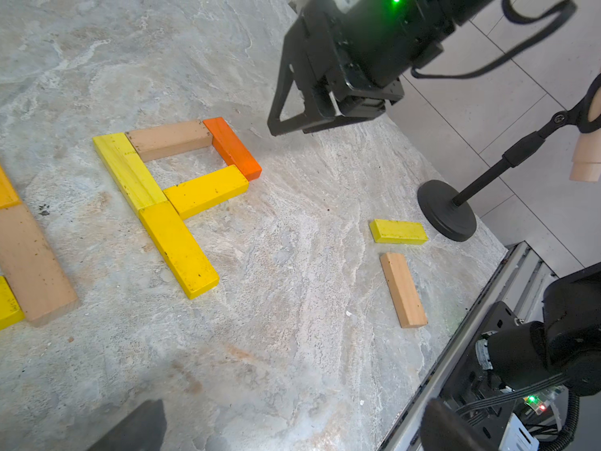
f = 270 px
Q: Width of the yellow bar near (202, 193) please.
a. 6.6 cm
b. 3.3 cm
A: b
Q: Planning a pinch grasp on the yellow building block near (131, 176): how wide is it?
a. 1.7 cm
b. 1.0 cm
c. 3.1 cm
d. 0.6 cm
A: c
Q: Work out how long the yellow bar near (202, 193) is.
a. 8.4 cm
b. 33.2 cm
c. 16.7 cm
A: a
